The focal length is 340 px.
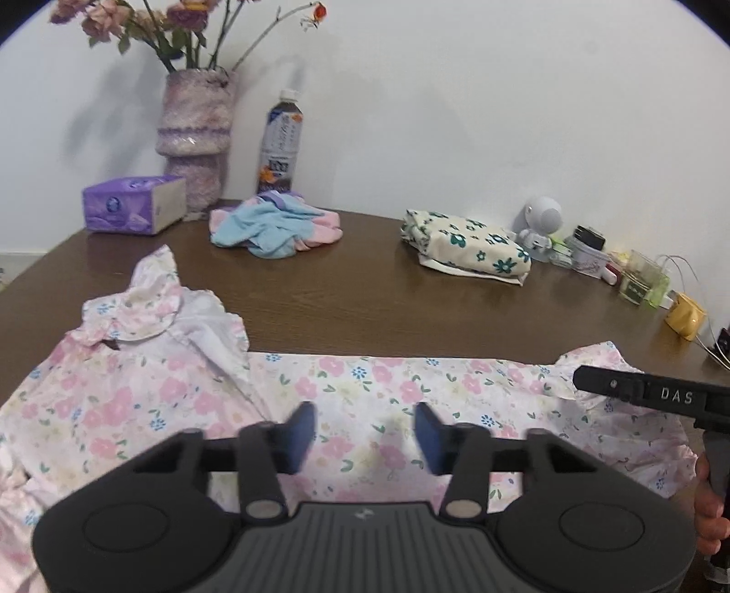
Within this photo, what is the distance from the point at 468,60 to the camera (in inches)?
18.25

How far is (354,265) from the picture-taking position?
395 millimetres

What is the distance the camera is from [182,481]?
63 mm

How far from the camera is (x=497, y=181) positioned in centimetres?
60.7

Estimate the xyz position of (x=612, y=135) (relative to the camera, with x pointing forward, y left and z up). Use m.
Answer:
(0.530, -0.575, 0.457)

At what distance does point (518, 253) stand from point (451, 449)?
0.407 m

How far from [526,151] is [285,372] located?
65.8cm

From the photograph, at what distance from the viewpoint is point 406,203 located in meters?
0.626

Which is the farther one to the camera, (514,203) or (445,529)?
(514,203)

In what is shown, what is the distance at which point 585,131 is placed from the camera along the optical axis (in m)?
0.533

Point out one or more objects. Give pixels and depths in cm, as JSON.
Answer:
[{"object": "brown table", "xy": [342, 297], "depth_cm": 32.7}, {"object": "pink floral dress", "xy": [411, 388], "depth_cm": 22.3}, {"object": "purple tissue box", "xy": [132, 205], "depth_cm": 33.9}, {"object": "white figurine", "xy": [540, 224], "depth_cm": 59.5}, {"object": "bottle", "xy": [281, 142], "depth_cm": 47.5}]

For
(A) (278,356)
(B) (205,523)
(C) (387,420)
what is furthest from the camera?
(A) (278,356)

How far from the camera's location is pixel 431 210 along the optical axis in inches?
25.07

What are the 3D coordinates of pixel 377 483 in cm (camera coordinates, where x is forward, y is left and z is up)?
(15.9, -0.6, -7.6)

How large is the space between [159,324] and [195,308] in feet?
0.112

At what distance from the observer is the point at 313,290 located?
0.327 m

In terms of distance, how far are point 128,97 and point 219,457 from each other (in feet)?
2.452

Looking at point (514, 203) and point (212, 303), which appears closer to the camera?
point (212, 303)
